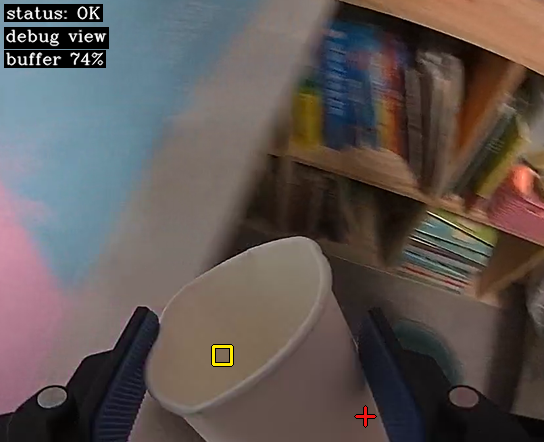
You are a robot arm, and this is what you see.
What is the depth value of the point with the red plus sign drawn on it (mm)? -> 111 mm.
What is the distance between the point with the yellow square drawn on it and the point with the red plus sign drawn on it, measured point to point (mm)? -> 48 mm.
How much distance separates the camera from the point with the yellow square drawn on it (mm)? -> 106 mm.
